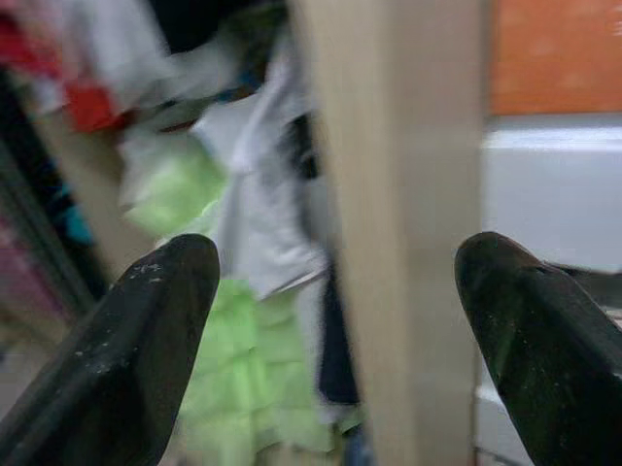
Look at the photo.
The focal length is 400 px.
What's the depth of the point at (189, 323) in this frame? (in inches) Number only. 3.2
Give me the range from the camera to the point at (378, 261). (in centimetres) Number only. 23.8
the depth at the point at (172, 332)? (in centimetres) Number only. 7.1
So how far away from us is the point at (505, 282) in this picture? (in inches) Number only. 3.0
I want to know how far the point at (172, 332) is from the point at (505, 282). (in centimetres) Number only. 6.4
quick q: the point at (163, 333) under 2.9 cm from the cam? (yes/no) no
